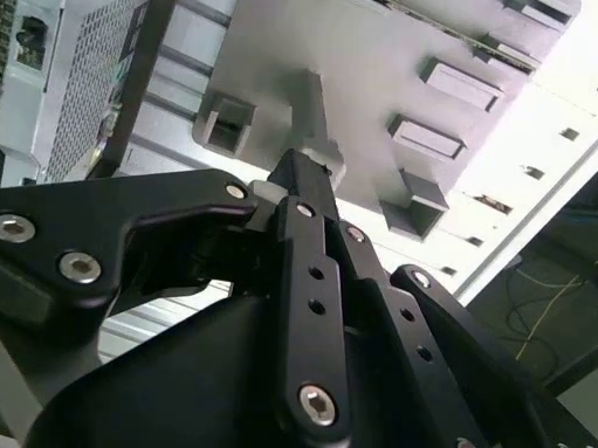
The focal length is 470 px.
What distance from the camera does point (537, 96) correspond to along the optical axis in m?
0.361

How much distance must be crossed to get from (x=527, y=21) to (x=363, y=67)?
0.114m

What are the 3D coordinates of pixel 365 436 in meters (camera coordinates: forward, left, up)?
(0.074, -0.010, -0.033)

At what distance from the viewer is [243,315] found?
0.288 feet

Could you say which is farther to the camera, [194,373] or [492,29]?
[492,29]

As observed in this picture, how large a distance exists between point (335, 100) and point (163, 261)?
0.886ft

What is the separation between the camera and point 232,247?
11.3cm

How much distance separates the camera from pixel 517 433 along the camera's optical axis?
0.304 feet

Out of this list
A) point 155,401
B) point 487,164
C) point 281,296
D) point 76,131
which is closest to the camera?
point 155,401

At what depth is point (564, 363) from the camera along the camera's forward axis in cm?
174.7

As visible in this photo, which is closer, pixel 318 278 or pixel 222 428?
pixel 222 428

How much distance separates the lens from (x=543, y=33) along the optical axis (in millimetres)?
323

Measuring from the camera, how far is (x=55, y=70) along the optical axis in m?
0.181

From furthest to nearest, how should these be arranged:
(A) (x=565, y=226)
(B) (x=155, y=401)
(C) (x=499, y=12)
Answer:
1. (A) (x=565, y=226)
2. (C) (x=499, y=12)
3. (B) (x=155, y=401)

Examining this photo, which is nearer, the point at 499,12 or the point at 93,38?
the point at 93,38

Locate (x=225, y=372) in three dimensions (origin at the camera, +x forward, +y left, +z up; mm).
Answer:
(74, 12, -23)

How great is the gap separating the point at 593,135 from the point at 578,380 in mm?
1706

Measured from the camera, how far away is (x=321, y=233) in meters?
0.116

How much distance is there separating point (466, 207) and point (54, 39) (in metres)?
0.351

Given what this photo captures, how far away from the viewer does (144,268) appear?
0.101 m

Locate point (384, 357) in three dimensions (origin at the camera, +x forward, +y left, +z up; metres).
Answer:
(0.090, -0.016, -0.025)

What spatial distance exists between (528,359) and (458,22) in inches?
66.88

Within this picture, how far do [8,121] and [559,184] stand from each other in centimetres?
41.1
